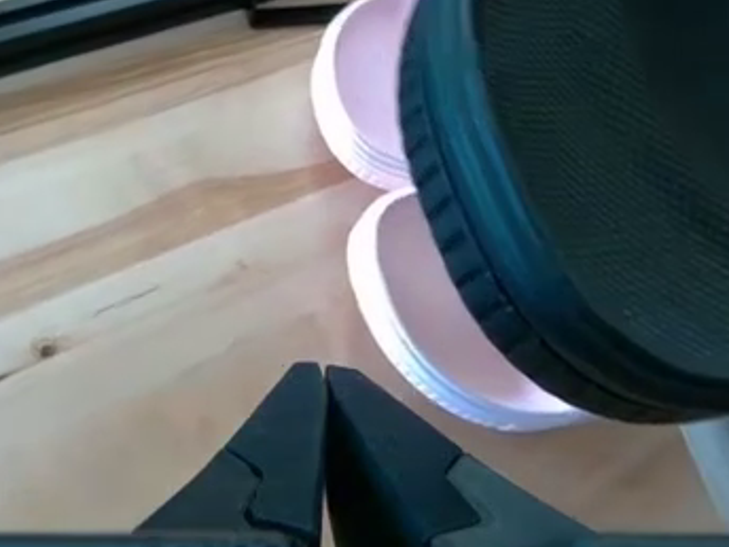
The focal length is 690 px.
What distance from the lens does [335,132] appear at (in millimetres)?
275

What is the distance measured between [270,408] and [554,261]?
3.9 cm

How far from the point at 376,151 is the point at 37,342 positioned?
14.6cm

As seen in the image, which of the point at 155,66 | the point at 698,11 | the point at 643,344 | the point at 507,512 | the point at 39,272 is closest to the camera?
the point at 507,512

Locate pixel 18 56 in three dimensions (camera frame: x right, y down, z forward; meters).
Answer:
(-0.139, -0.088, 0.260)

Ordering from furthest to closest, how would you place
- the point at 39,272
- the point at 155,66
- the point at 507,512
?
1. the point at 155,66
2. the point at 39,272
3. the point at 507,512

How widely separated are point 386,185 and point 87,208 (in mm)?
118

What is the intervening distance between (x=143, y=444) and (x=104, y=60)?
161 millimetres

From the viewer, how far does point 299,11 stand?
0.318 metres

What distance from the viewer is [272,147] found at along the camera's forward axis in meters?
0.283

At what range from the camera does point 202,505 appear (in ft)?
0.196

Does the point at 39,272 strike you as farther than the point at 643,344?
Yes

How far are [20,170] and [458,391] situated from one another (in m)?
0.181

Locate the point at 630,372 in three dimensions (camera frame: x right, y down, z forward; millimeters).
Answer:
(32, 12, 89)

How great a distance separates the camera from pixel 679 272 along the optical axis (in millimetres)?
98

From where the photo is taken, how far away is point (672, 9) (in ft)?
0.383

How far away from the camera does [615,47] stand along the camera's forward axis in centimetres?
11.2

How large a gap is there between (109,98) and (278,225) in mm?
88

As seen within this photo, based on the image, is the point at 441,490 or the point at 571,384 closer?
the point at 441,490

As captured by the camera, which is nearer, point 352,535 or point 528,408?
point 352,535

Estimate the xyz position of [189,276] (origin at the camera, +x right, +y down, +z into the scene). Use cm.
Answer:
(-6.5, 0.1, 24.9)

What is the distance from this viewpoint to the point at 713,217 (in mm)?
106

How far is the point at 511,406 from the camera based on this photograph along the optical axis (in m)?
0.249
